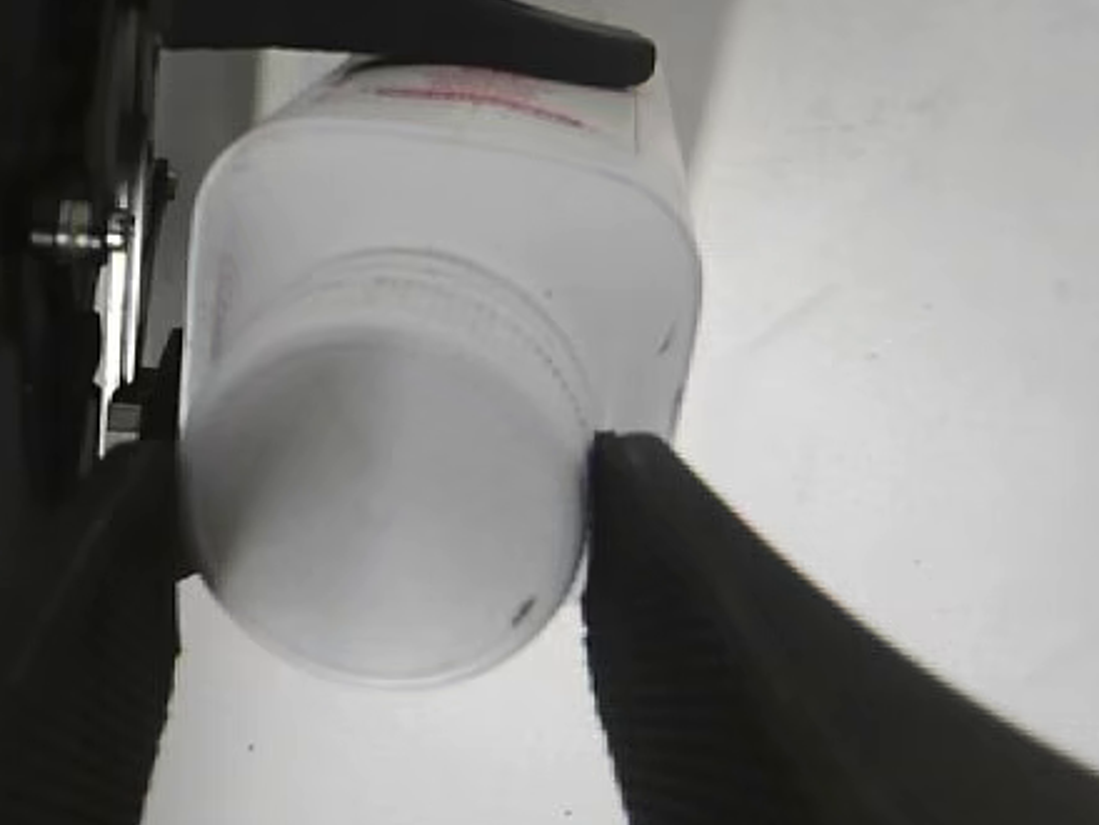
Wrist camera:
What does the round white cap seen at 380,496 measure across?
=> 3.8 cm
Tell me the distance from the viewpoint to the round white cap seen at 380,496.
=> 11.5 cm
